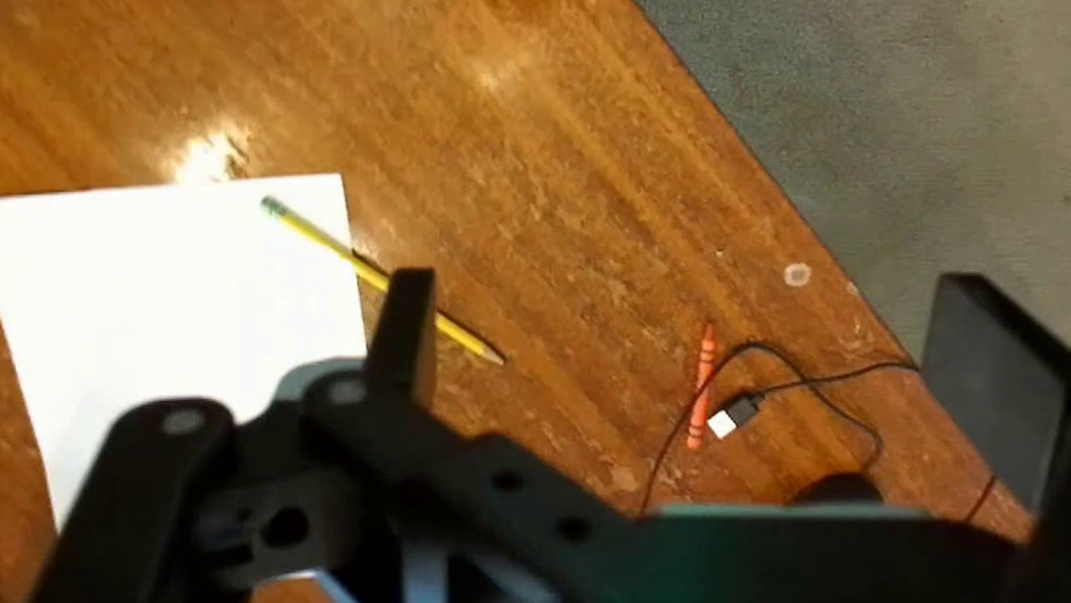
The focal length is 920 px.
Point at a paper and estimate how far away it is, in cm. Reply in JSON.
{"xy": [172, 306], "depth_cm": 55.1}
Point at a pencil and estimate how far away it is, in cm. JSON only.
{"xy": [327, 242], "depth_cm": 53.4}
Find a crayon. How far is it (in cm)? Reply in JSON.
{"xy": [704, 375], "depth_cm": 55.6}
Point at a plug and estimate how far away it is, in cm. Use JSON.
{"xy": [734, 416], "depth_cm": 55.8}
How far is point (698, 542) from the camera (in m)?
0.086
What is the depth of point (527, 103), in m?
0.506
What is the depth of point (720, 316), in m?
0.544
